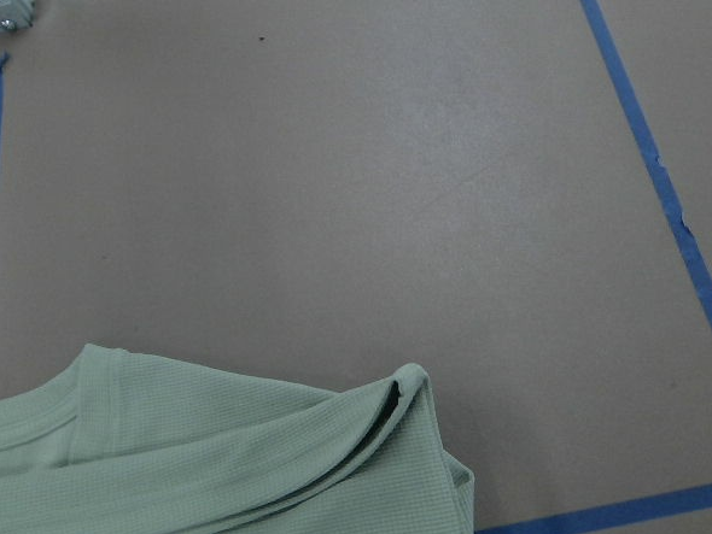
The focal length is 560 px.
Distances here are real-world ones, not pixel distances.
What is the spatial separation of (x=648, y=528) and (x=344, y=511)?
0.143m

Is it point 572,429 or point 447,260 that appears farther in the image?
point 447,260

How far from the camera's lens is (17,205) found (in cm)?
35.2

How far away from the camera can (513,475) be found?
271 millimetres

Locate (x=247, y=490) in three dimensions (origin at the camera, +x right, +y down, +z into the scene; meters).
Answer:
(-0.053, 0.110, 0.276)

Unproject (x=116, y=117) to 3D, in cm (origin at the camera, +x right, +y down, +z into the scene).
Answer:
(-15.6, -9.8, 36.7)

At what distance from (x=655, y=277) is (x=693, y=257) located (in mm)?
24

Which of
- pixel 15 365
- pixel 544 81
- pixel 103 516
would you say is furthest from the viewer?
pixel 544 81

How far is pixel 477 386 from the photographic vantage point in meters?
0.287

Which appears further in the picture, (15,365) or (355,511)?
(15,365)

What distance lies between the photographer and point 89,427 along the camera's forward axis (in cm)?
29.8

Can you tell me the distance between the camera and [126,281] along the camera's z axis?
1.071 ft

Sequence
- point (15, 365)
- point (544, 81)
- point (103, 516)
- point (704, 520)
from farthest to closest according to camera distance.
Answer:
1. point (544, 81)
2. point (15, 365)
3. point (103, 516)
4. point (704, 520)

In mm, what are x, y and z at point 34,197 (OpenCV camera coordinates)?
(-202, -44, 353)

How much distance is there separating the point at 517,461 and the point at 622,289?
0.352ft

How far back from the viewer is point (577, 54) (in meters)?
0.349

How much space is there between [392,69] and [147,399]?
247 mm

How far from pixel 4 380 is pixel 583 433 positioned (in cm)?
31.1

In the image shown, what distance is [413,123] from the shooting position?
34.4 cm

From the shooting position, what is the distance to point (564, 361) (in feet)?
0.941

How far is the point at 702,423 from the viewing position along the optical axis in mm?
270

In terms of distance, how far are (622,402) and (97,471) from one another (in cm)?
26.9
